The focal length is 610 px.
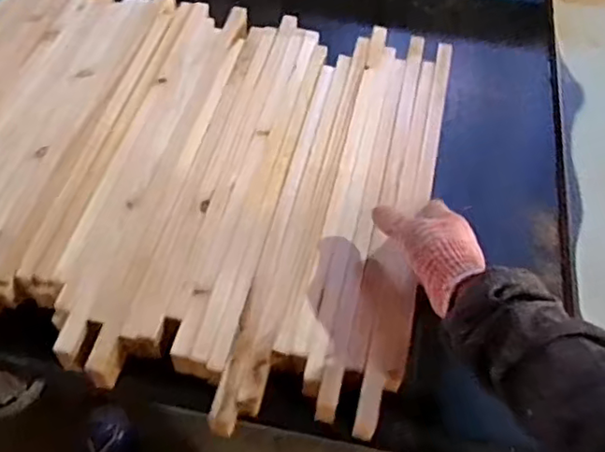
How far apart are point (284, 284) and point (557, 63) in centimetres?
56.8

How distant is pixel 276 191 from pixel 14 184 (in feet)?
0.968

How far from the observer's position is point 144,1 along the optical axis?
859 mm

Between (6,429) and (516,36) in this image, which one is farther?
(6,429)

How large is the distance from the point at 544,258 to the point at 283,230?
0.309 m

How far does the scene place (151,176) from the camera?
2.253ft

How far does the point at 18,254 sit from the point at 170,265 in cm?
15.9

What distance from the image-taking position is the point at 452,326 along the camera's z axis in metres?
0.506

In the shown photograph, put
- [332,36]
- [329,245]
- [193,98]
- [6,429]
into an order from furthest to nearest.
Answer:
[6,429] > [332,36] > [193,98] > [329,245]

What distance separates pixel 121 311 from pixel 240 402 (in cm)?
14.9

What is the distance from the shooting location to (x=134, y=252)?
63.6cm

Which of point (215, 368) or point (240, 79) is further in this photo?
point (240, 79)

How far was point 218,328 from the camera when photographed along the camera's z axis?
590 millimetres

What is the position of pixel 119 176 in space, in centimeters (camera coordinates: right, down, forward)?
(-20.7, -5.7, 68.6)

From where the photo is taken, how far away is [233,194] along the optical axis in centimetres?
67.6

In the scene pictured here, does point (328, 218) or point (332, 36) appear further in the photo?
point (332, 36)

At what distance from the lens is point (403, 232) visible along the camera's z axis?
0.581 metres

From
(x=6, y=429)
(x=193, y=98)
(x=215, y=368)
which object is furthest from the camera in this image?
(x=6, y=429)

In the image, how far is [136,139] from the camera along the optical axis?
71.7 centimetres

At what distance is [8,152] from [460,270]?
52.6 centimetres

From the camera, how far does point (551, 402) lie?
17.53 inches

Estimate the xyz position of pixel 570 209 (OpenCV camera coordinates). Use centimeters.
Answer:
(32.7, -2.0, 74.0)

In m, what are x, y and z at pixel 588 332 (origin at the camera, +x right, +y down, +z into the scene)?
(0.221, 0.083, 0.468)
